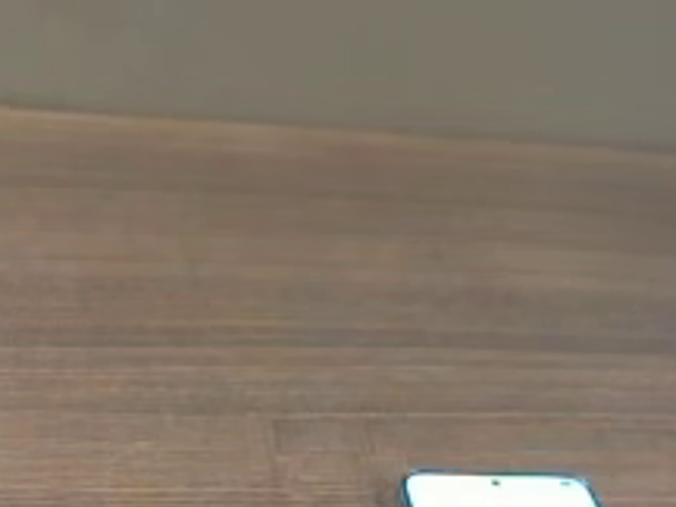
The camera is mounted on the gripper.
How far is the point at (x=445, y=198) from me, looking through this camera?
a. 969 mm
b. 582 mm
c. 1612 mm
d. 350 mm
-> b
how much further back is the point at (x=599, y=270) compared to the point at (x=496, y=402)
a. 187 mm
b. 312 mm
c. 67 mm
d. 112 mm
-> d
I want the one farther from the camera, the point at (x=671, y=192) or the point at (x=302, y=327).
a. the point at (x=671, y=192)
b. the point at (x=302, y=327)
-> a
